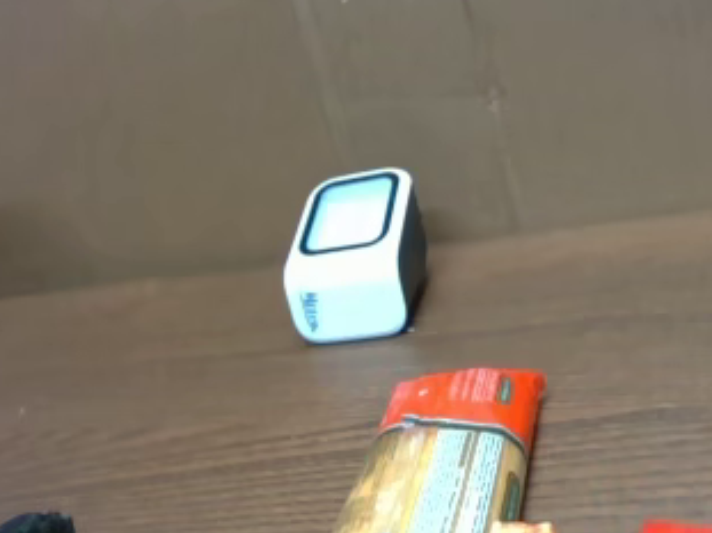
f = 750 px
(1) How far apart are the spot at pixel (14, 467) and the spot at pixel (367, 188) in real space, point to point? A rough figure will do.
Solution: roughly 32 cm
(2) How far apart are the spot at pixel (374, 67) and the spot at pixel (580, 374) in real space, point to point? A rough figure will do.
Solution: roughly 33 cm
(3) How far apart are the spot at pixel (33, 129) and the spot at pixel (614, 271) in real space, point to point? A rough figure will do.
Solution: roughly 61 cm
